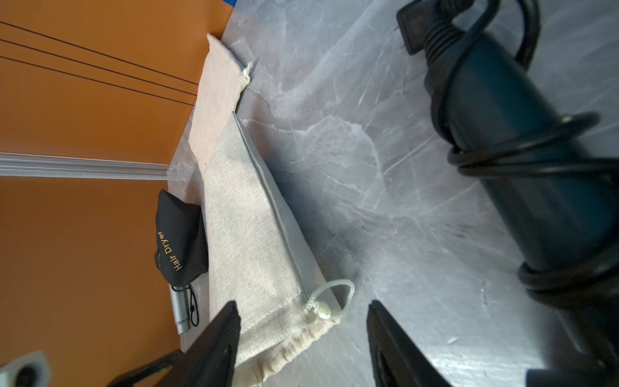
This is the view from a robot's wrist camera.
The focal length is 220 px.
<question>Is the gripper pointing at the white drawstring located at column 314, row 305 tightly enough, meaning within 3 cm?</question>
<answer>nope</answer>
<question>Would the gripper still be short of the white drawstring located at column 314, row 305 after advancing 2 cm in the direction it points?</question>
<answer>yep</answer>
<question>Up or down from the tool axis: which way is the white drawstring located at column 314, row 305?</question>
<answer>down</answer>
